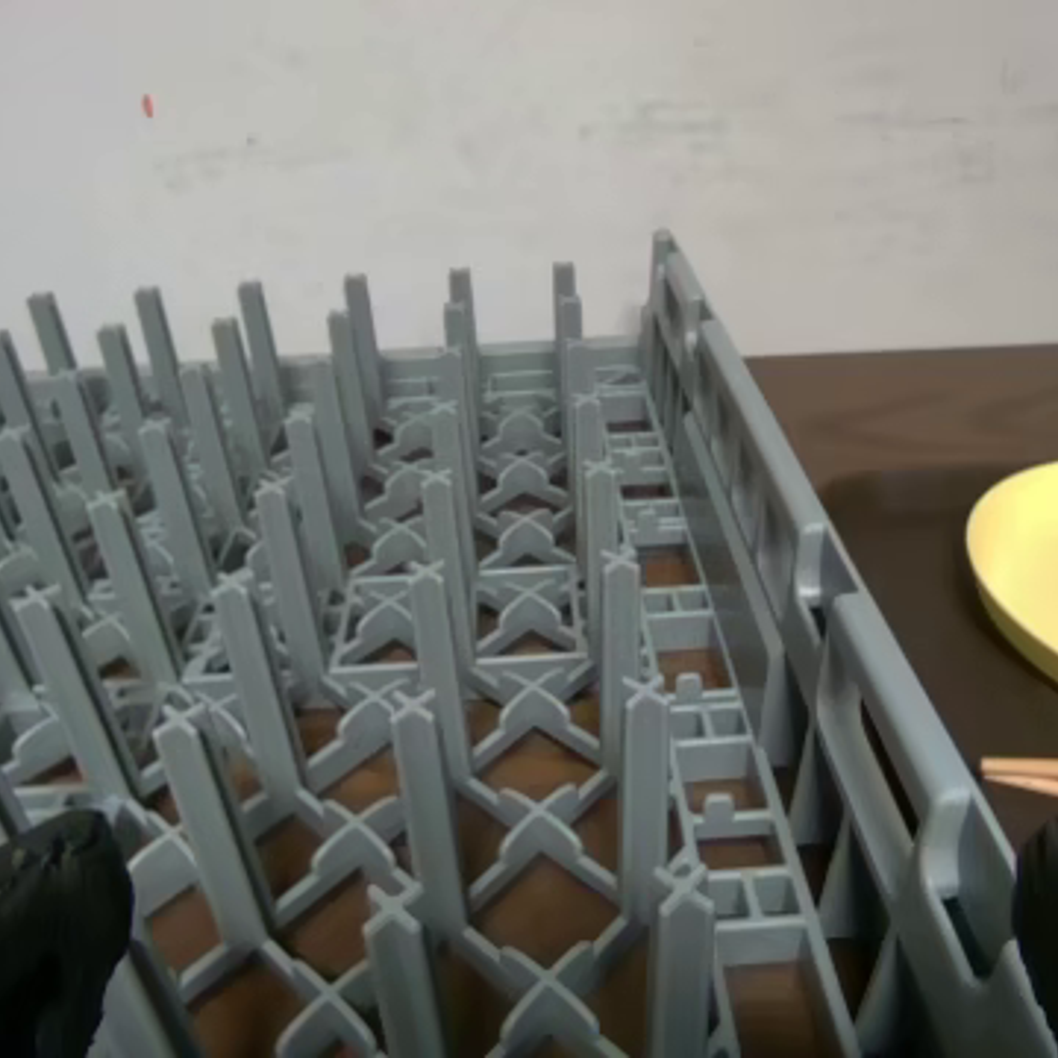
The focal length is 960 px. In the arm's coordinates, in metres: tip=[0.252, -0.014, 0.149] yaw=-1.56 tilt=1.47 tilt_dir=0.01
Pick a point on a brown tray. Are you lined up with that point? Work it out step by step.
Brown tray: at (1012, 715)
Where the gripper would land if lowered straight down: below the picture
Offset right in the picture ≈ 0.153 m
Offset up in the picture ≈ 0.182 m
Picture right, in the arm's axes = (cos(yaw), sin(yaw)) = (cos(-1.56), sin(-1.56)) = (0.011, -1.000)
Picture up, in the arm's axes = (-sin(yaw), cos(yaw)) = (1.000, 0.011)
Move = offset right × picture right + offset up × picture up = 0.153 × (0.011, -1.000) + 0.182 × (1.000, 0.011) = (0.184, -0.151) m
New position = tip + move = (0.252, -0.014) + (0.184, -0.151) = (0.436, -0.165) m
Distance to move = √(0.184² + (-0.151)²) = 0.238 m
Lined up (within 0.02 m)? 0.238 ≥ 0.02, so no
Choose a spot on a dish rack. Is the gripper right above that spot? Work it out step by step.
Dish rack: at (354, 568)
Where the gripper would land if lowered straight down: below the picture
Offset right in the picture ≈ -0.095 m
Offset up in the picture ≈ 0.287 m
Picture right, in the arm's axes = (cos(yaw), sin(yaw)) = (cos(-1.56), sin(-1.56)) = (0.011, -1.000)
Picture up, in the arm's axes = (-sin(yaw), cos(yaw)) = (1.000, 0.011)
Move = offset right × picture right + offset up × picture up = -0.095 × (0.011, -1.000) + 0.287 × (1.000, 0.011) = (0.286, 0.098) m
New position = tip + move = (0.252, -0.014) + (0.286, 0.098) = (0.538, 0.084) m
Distance to move = √(0.286² + 0.098²) = 0.302 m
Lined up (within 0.02 m)? 0.302 ≥ 0.02, so no
